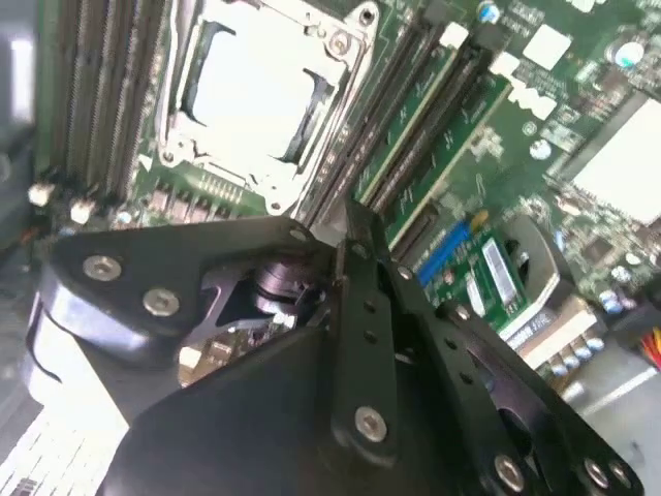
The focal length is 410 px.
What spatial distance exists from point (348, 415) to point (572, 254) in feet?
0.618

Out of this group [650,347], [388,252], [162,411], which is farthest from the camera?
[650,347]

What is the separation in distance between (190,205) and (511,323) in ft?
0.519

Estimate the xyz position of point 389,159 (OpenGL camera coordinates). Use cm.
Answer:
(2.7, 3.7, -17.9)

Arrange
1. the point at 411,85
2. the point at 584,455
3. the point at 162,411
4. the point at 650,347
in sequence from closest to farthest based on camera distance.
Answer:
the point at 162,411 → the point at 584,455 → the point at 411,85 → the point at 650,347

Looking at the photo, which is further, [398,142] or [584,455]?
[398,142]

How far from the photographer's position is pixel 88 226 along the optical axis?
0.223 meters

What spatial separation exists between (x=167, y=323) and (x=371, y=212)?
0.105 metres

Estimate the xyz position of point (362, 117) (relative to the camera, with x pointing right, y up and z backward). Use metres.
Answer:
(0.014, 0.054, -0.174)

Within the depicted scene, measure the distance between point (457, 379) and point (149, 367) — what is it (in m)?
0.060

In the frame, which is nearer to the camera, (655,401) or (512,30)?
(512,30)

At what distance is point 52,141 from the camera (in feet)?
0.635

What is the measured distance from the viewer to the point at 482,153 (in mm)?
181

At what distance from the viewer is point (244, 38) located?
0.156 m

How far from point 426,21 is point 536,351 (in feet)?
0.604

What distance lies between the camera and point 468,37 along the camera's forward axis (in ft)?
0.472

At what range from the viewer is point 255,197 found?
0.203 meters

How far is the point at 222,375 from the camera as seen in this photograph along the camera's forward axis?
0.071 metres

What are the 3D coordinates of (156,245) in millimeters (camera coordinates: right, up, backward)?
(-37, 0, -88)

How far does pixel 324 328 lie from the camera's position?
9.3 cm

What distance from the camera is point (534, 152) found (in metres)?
0.178

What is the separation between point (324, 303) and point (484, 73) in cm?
10.8

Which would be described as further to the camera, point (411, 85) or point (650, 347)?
point (650, 347)
